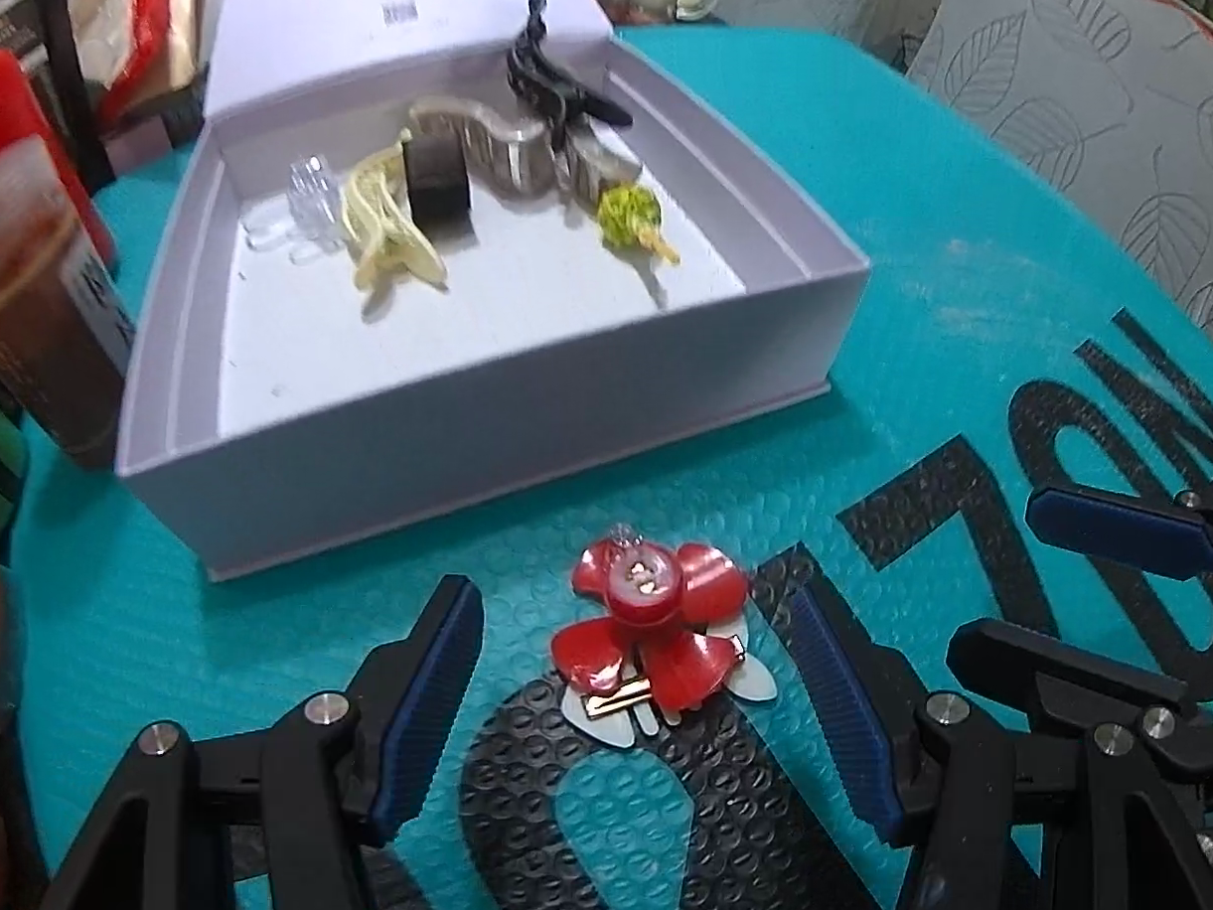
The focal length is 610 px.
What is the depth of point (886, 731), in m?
0.071
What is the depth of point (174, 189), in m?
0.269
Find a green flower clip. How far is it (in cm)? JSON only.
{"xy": [629, 219], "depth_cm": 23.4}
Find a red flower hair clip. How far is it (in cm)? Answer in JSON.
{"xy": [654, 631], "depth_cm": 15.1}
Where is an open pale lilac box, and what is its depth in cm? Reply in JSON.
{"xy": [485, 442], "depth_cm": 16.0}
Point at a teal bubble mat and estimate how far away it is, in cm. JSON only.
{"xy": [932, 373], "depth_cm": 22.6}
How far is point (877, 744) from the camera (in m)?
0.070
